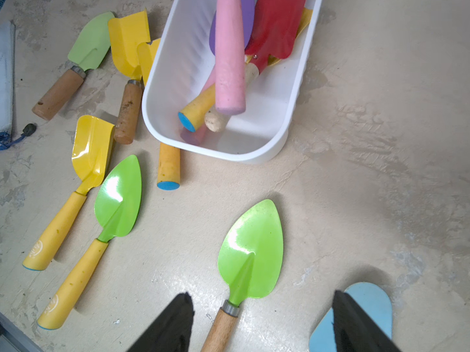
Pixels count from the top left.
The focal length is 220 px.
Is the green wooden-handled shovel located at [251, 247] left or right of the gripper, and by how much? 0.5 in left.
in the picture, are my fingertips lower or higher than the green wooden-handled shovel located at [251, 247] Lower.
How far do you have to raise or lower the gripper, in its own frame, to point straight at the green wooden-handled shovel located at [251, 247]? 3.4 in down.
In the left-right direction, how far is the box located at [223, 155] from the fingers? 1.5 in left.
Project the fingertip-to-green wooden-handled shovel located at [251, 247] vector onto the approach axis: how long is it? Approximately 5.2 in.
